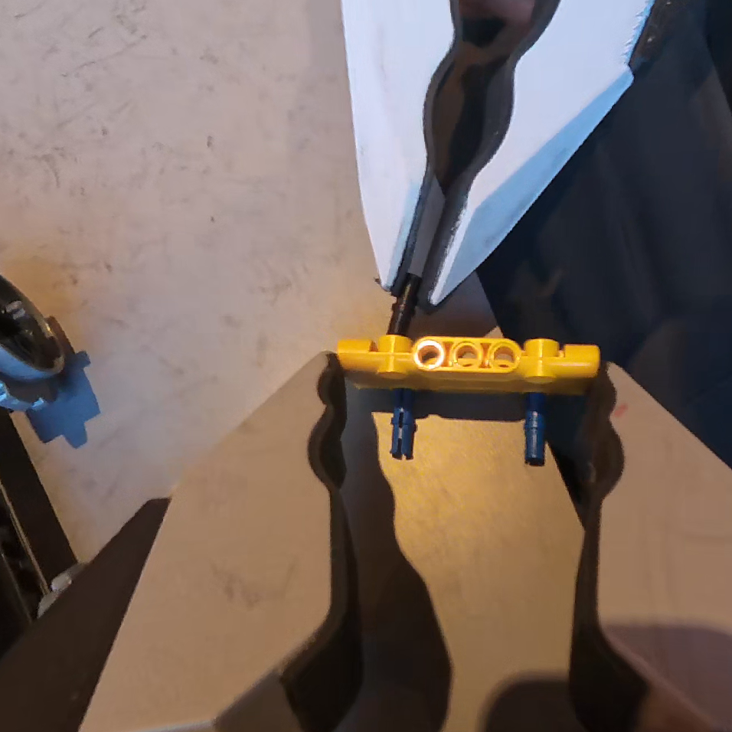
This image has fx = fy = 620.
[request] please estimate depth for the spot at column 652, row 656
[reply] About 6.2 centimeters.
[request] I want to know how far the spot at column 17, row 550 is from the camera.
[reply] About 14.3 centimeters.
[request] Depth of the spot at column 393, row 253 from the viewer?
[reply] About 13.5 centimeters.
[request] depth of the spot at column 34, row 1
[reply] About 21.9 centimeters.
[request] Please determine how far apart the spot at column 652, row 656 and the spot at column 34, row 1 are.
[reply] About 24.7 centimeters.
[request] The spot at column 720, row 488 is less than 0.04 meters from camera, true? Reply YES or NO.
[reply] NO.
